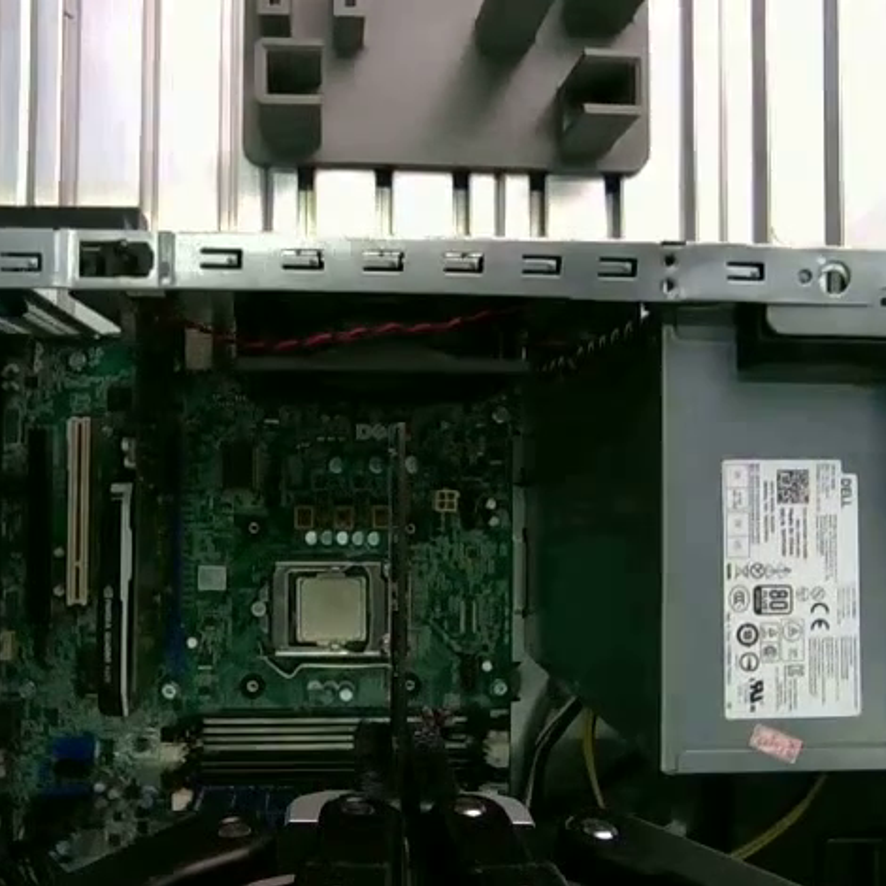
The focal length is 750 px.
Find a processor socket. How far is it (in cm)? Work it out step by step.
Location: (327, 604)
Opposite edges: (328, 562), (328, 658)
Apparent size = 658 - 562 = 96 px
Real size ≈ 4.6 cm
Distance from the camera = focal length * real size / apparent size = 750 * 4.6 / 96 = 35.9 cm
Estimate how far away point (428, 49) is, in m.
0.375
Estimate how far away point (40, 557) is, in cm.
34.6
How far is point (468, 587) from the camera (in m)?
0.363
